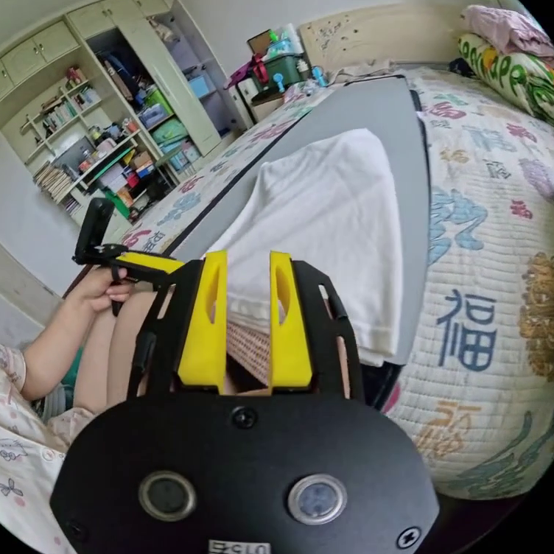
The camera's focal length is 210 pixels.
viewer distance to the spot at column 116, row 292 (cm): 25.5
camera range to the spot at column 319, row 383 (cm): 6.2
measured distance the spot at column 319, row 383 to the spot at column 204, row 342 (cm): 4.2
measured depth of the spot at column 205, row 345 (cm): 7.0
